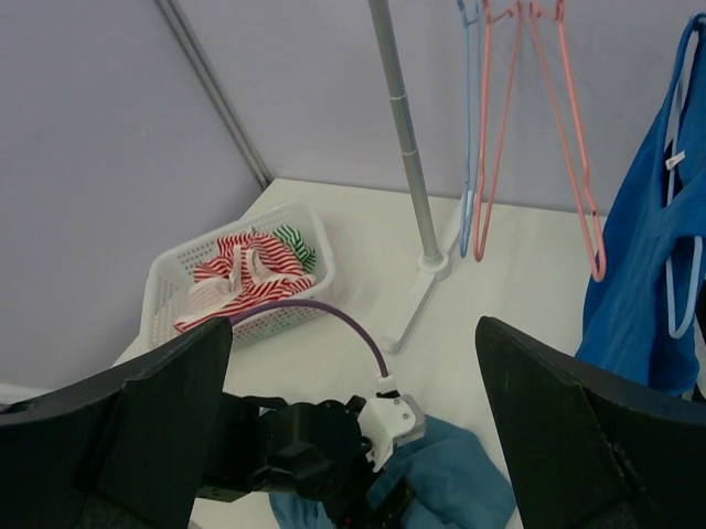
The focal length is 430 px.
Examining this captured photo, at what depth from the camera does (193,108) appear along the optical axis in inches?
36.85

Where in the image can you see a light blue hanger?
(686, 289)

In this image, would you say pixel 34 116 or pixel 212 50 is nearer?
pixel 34 116

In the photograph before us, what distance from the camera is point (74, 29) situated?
71.6cm

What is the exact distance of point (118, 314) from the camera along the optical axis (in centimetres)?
88.8

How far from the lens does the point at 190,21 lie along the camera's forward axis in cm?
84.7

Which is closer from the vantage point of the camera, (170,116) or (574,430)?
(574,430)

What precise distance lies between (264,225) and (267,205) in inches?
8.29

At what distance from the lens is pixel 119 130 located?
0.811m

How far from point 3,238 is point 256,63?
542 millimetres

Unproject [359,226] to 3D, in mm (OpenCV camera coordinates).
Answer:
(3, -90, 907)

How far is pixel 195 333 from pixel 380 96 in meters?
0.734

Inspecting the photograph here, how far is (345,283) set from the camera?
809 mm

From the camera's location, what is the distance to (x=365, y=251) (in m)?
0.850

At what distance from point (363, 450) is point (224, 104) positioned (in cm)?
84.1

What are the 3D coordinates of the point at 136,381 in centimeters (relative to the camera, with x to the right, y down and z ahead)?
(-4.5, 2.3, 8.7)

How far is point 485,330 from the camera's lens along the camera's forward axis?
0.140 meters

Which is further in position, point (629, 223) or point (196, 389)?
point (629, 223)
